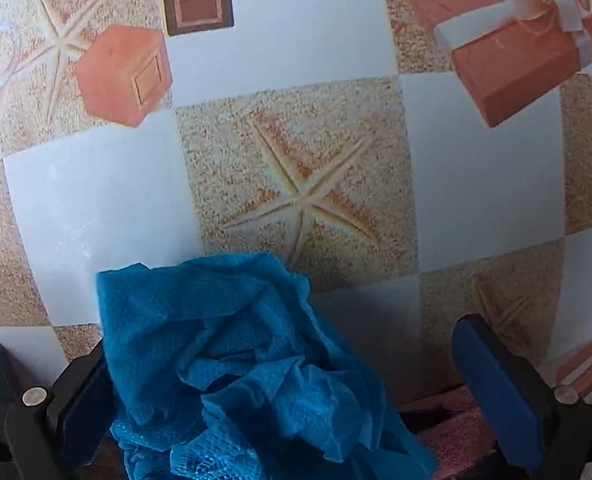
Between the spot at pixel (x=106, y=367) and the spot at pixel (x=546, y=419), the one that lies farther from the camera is the spot at pixel (x=106, y=367).
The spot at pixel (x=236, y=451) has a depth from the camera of 7 cm.
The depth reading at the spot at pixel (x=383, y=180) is 10 cm.
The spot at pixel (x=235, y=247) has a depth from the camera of 11 cm.
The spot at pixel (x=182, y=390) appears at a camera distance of 8 cm.
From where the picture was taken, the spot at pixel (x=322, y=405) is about 8 cm away.
